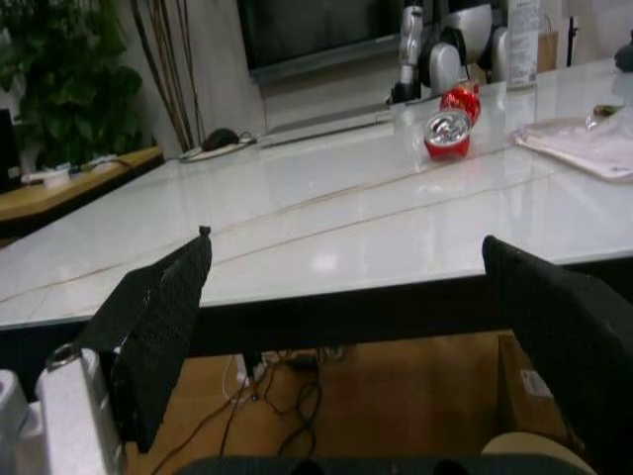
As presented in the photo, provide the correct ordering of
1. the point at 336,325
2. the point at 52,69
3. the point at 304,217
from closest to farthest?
1. the point at 336,325
2. the point at 304,217
3. the point at 52,69

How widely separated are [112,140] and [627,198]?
9.009ft

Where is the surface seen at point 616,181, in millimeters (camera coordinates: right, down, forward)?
(240, -33, 251)

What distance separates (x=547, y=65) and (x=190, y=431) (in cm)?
248.1

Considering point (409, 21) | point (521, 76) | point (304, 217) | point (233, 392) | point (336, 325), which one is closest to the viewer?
point (336, 325)

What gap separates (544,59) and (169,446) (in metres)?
2.550

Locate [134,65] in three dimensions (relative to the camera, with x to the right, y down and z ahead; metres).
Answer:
(-1.456, -1.041, 2.580)

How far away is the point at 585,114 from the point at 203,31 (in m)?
2.589

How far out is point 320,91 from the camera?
8.132 feet

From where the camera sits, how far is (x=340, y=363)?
1.363 meters

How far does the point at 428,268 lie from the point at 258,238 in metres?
0.164

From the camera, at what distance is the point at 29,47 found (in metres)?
2.093

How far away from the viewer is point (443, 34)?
3.295 ft

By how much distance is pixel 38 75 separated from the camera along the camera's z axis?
2135 mm

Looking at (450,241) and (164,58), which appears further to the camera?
(164,58)

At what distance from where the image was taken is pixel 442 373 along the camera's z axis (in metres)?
1.221

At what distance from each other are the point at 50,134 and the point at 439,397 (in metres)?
2.671

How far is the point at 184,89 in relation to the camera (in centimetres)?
256.6

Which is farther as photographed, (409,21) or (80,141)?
(80,141)

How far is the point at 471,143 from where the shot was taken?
42.4 cm

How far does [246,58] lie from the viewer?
236.8 centimetres

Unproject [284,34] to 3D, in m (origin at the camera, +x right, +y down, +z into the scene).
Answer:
(-0.208, -1.087, 2.283)

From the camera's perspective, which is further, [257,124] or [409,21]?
[257,124]
